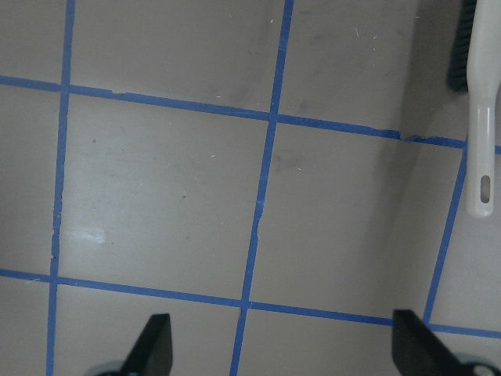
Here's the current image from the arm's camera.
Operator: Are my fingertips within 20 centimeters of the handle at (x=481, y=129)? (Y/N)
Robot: N.
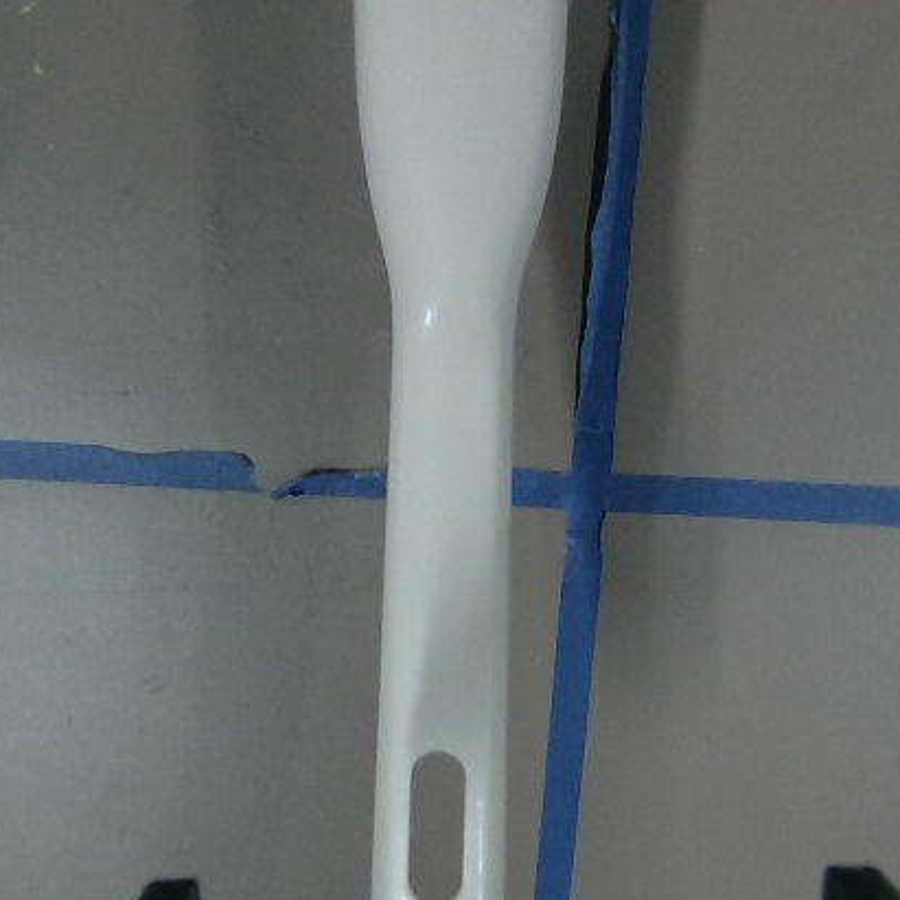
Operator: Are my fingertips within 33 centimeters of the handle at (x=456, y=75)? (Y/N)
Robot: Y.
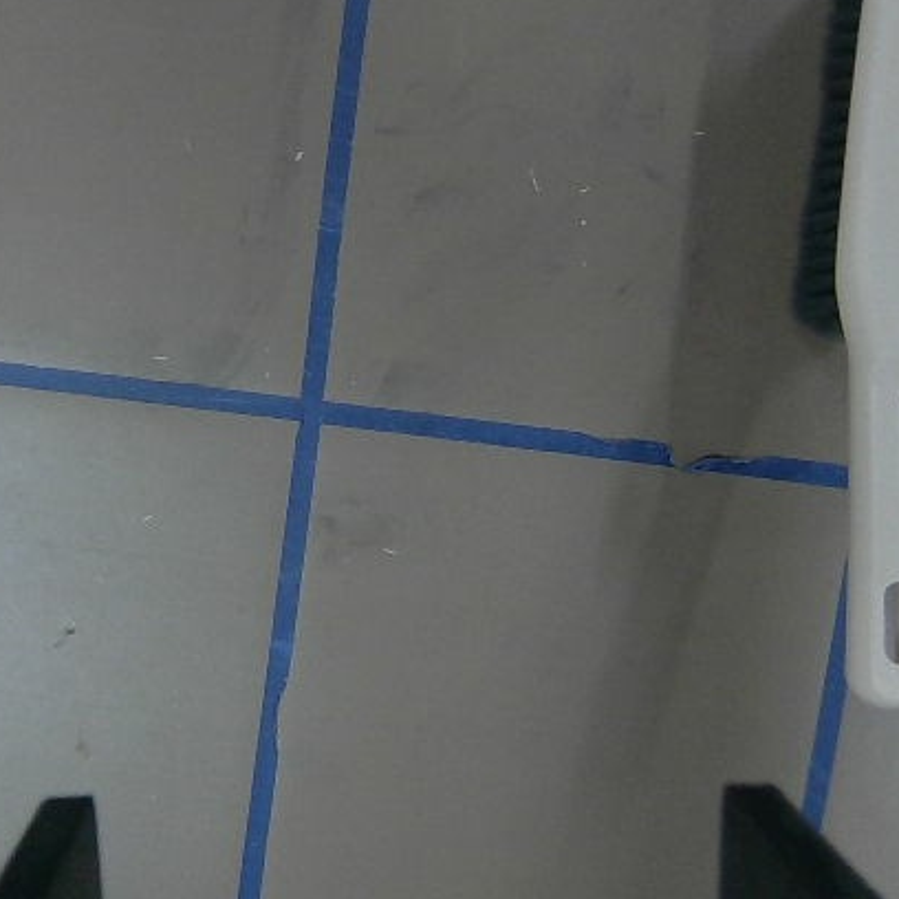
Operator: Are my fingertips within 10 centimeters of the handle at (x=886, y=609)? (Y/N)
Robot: N.
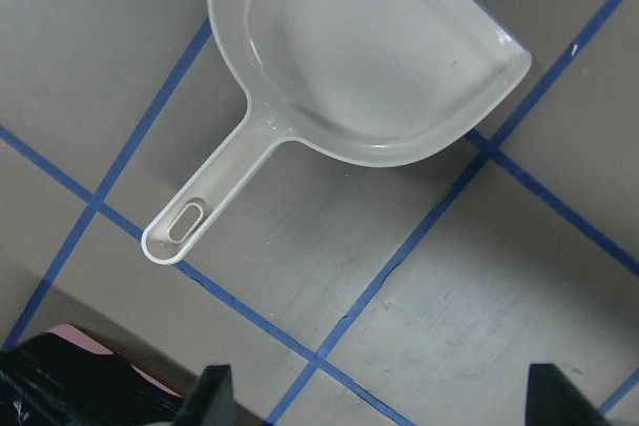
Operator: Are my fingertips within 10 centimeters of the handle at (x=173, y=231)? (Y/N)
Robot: N.
